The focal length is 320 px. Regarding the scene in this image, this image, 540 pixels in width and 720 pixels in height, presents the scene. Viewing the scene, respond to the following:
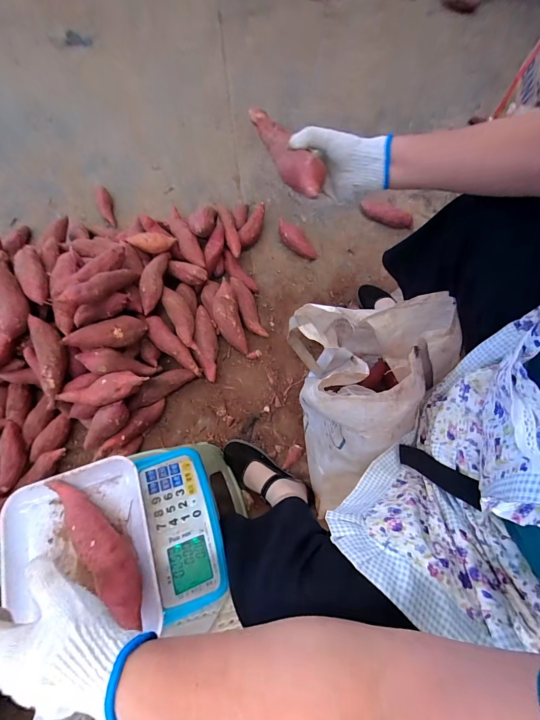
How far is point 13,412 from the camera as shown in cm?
82.7

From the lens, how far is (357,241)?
1.157 metres

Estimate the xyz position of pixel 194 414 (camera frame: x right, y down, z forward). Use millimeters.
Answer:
(-206, 149, 867)

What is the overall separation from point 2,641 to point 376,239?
4.147 ft

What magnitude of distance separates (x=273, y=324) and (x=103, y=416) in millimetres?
506

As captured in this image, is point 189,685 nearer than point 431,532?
Yes

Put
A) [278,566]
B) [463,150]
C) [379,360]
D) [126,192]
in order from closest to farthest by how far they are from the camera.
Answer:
[278,566] → [463,150] → [379,360] → [126,192]

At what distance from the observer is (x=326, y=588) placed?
306 mm

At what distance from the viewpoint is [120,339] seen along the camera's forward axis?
74.5 cm

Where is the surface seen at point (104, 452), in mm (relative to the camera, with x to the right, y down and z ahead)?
(-388, 217, 746)

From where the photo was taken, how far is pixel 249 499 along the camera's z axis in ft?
2.528

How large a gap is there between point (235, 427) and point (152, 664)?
59.8cm

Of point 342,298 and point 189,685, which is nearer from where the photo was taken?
point 189,685

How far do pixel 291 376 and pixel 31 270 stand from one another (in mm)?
683

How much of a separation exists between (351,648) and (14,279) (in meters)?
0.903

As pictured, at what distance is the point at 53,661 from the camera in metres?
0.237

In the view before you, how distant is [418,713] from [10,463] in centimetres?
92.6

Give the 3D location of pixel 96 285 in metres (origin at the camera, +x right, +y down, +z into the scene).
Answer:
(-0.385, -0.165, 0.705)

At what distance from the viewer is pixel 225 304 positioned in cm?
86.1

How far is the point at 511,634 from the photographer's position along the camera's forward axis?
0.295 meters

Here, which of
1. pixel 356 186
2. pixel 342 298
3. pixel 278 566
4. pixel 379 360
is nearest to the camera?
pixel 278 566

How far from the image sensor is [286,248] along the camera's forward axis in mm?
1060

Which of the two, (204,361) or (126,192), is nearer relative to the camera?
(204,361)
